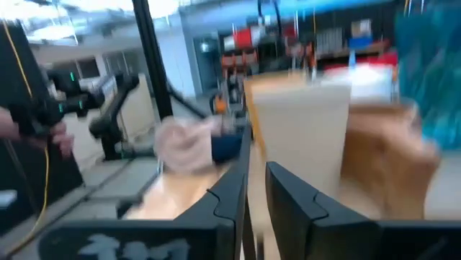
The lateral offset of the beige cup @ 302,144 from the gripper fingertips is 45 mm to the right.
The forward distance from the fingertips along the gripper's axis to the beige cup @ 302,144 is 71 mm.
